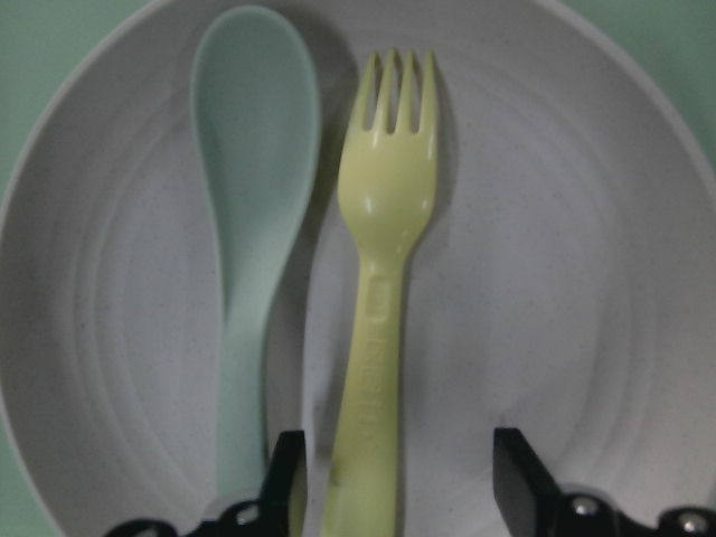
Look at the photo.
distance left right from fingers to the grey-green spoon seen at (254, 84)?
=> 4.1 cm to the left.
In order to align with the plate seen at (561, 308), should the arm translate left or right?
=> Right.
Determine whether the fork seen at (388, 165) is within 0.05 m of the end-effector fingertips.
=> No.
